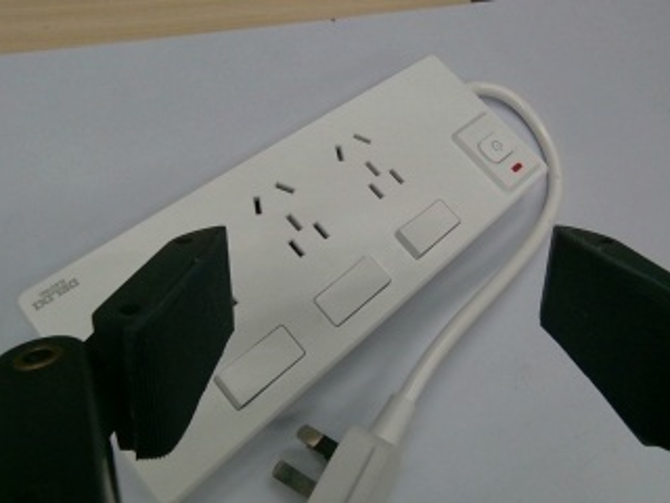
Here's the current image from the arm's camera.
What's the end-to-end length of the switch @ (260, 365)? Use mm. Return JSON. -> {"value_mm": 29}
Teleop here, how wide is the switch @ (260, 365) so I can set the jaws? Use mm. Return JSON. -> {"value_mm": 13}
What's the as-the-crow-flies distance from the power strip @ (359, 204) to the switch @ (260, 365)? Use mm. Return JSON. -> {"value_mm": 75}
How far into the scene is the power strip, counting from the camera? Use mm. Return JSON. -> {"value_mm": 188}
